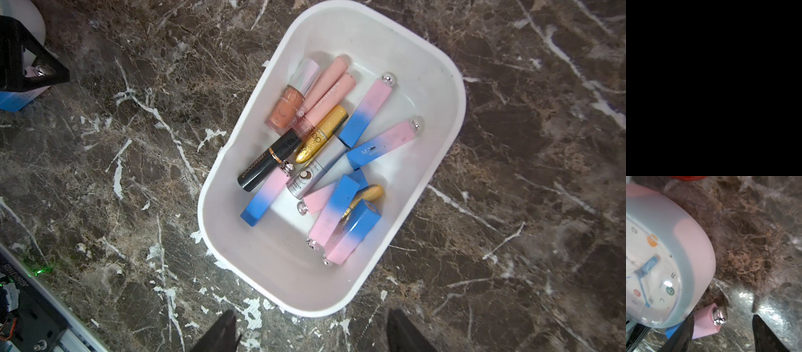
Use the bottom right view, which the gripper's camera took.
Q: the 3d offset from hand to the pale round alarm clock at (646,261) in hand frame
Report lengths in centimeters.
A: Left by 5.3cm, up by 5.9cm and back by 0.1cm.
